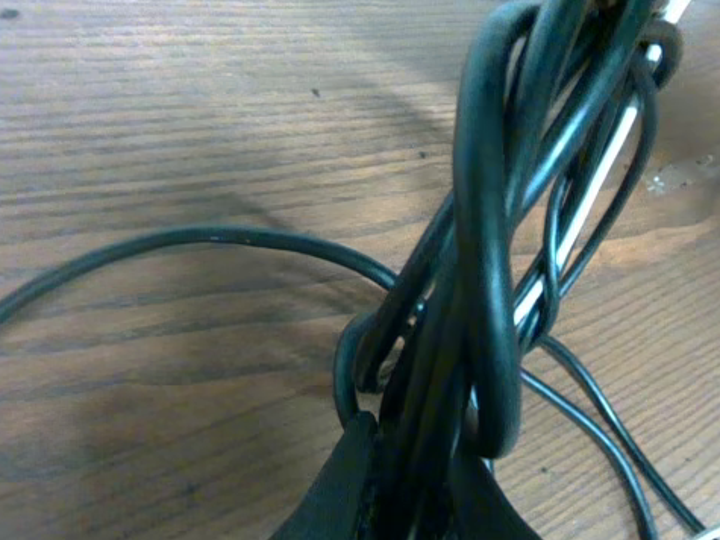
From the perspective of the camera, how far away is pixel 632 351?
0.212 m

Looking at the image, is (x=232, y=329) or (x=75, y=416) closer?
(x=75, y=416)

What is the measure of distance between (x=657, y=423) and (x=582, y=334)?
0.159 ft

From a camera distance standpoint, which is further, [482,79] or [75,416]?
[75,416]

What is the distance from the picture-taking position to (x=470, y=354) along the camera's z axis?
6.9 cm

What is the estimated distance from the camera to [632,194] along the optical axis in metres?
0.262

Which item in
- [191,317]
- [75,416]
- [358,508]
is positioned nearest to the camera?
[358,508]

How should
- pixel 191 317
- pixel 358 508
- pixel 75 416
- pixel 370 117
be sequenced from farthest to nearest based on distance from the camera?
pixel 370 117 → pixel 191 317 → pixel 75 416 → pixel 358 508

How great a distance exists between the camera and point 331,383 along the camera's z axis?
172 millimetres

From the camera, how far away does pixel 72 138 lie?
0.623 feet

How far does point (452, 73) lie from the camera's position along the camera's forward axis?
266mm

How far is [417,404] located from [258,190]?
0.142 meters

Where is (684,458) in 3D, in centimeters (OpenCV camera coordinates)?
(13.7, 8.0, 19.4)

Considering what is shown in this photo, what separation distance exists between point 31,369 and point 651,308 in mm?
249

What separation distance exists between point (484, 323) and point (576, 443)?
150mm

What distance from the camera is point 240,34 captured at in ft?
0.775

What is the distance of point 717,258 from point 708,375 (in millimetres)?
77

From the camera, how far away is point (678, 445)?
0.196 meters

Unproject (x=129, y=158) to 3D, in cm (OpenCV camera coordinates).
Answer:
(-8.5, -4.2, 19.2)

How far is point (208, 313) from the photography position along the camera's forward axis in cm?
17.3

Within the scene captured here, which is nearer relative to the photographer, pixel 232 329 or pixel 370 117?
pixel 232 329

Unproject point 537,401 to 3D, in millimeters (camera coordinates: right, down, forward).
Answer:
(70, 52, 189)

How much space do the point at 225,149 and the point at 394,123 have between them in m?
0.081
